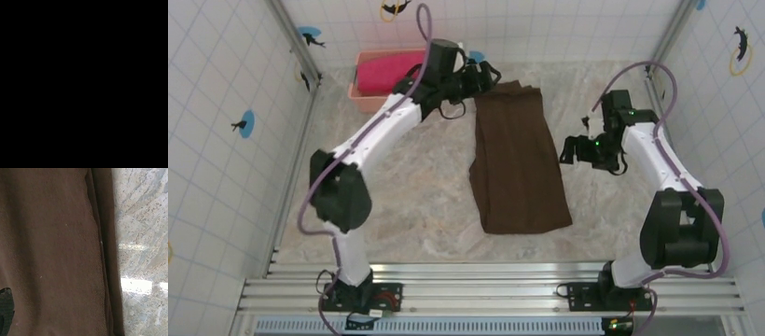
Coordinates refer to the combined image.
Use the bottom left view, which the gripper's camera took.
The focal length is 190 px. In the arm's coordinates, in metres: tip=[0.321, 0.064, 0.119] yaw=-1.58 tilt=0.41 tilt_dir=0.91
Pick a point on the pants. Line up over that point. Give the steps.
Pants: pixel (29, 223)
Spot straight below the gripper: (134, 240)
Offset right in the picture ≈ -0.122 m
Offset up in the picture ≈ 0.014 m
Picture right, in the arm's axes = (cos(yaw), sin(yaw)) = (cos(-1.58), sin(-1.58)) = (-0.009, -1.000)
Picture up, in the arm's axes = (-sin(yaw), cos(yaw)) = (1.000, -0.009)
Move = offset right * picture right + offset up * picture up = -0.122 * (-0.009, -1.000) + 0.014 * (1.000, -0.009) = (0.015, 0.122) m
Goal = tip + move = (0.321, 0.064) + (0.015, 0.122) = (0.336, 0.186) m
Length of the move = sqrt(0.015^2 + 0.122^2) = 0.123 m
Lined up already (within 0.02 m)? 0.123 >= 0.02, so no
